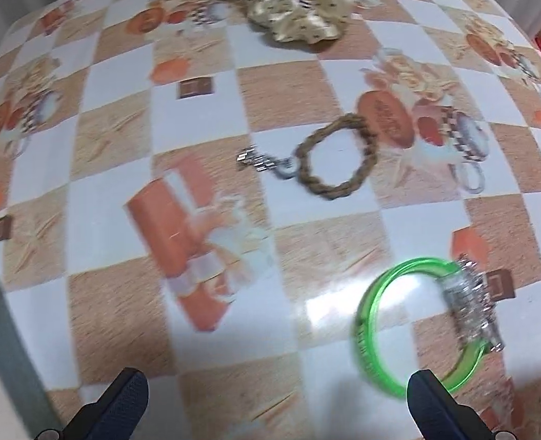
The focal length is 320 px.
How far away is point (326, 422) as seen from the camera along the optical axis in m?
0.135

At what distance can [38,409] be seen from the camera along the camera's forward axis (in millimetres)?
118

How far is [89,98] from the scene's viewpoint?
21.7 centimetres

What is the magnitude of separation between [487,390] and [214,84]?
0.897 ft

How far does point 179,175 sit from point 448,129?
0.192 metres

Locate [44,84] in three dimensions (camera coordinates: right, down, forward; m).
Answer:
(-0.215, -0.144, 0.230)

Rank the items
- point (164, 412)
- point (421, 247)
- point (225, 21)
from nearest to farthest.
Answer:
point (164, 412)
point (421, 247)
point (225, 21)

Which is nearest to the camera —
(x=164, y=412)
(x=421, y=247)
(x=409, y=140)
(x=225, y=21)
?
(x=164, y=412)

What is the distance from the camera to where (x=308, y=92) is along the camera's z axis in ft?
0.695

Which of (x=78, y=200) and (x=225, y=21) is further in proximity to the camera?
(x=225, y=21)

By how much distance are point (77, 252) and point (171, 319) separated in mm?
76

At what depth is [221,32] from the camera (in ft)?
0.793

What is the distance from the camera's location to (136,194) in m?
0.182

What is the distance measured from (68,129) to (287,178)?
0.175 m

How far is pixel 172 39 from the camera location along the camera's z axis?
0.240 m

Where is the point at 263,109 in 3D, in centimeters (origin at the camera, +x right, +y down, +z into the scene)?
(-0.5, -7.5, 20.5)

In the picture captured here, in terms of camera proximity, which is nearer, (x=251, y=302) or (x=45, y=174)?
(x=251, y=302)

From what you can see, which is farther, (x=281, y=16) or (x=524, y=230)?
(x=281, y=16)

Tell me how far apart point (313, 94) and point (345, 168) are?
64 millimetres

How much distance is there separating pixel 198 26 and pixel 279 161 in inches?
6.74

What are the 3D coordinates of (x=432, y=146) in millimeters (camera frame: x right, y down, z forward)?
(111, -56, 198)

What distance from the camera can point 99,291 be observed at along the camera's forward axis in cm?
16.0

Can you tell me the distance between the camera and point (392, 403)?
0.138 meters
